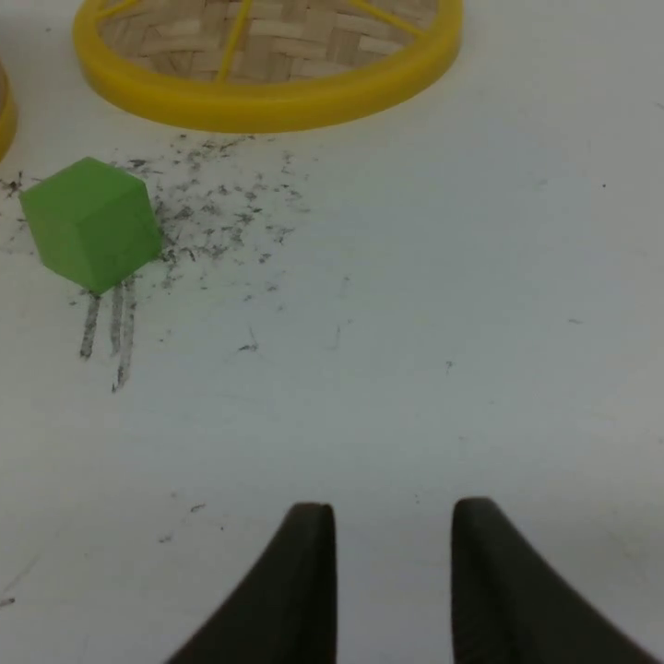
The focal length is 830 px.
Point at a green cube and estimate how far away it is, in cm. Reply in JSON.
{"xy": [91, 224], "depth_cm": 31.6}
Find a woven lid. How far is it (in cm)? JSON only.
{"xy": [266, 55], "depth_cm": 43.0}
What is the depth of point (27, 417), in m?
0.287
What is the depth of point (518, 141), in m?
0.407
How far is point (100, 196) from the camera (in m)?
0.321
